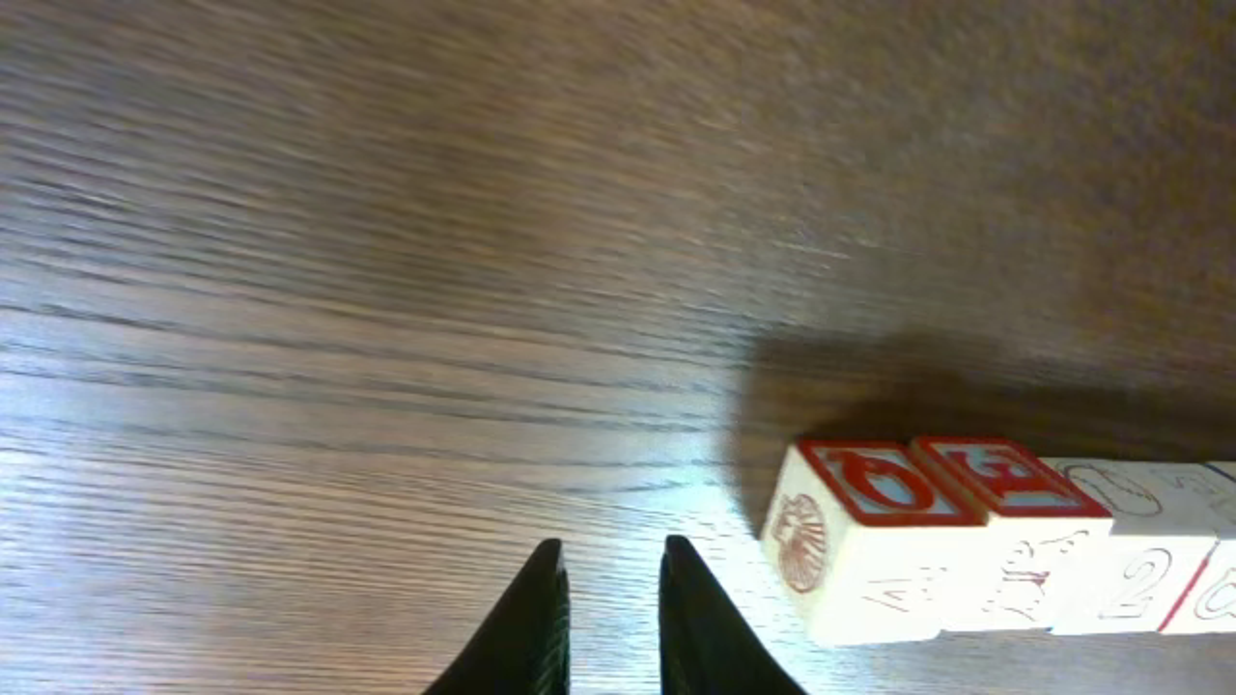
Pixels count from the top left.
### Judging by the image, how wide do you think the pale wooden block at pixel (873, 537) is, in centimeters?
4.5cm

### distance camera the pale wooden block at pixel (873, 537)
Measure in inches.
4.6in

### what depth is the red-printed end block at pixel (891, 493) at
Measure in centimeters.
12.6cm

